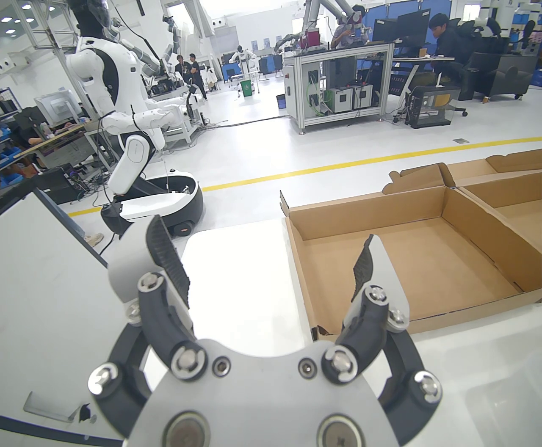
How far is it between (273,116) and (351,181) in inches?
100.78

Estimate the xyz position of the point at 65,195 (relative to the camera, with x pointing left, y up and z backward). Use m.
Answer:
(2.540, 0.399, -2.442)

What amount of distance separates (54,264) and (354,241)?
611 millimetres

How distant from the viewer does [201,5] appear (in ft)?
14.801

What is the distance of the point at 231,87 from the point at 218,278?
7165mm

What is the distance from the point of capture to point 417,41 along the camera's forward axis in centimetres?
206.1

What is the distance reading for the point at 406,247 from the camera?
14.13 inches

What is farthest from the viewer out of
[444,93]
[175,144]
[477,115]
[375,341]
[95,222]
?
[175,144]

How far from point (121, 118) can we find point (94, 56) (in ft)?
0.977

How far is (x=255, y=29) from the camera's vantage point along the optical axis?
466.0 centimetres

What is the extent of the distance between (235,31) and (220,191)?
5522 millimetres

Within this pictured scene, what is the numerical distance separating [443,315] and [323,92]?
3387 mm

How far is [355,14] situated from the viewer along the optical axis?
231.5cm

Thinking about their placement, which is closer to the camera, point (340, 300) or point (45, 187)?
point (340, 300)

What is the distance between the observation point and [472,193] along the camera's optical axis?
14.53 inches

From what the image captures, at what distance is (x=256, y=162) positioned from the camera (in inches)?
95.19

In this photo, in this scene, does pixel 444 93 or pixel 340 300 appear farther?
pixel 444 93

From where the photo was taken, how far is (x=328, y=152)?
2291 mm

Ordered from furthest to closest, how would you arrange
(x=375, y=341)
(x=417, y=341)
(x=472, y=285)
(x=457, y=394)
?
(x=472, y=285) → (x=417, y=341) → (x=457, y=394) → (x=375, y=341)

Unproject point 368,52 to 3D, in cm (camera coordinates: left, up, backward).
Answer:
(-126.7, 212.5, -232.4)

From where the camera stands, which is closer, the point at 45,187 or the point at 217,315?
the point at 217,315

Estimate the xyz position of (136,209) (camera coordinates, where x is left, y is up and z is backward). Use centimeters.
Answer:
(88.3, 11.9, -137.6)

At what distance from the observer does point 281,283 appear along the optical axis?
1.194 feet
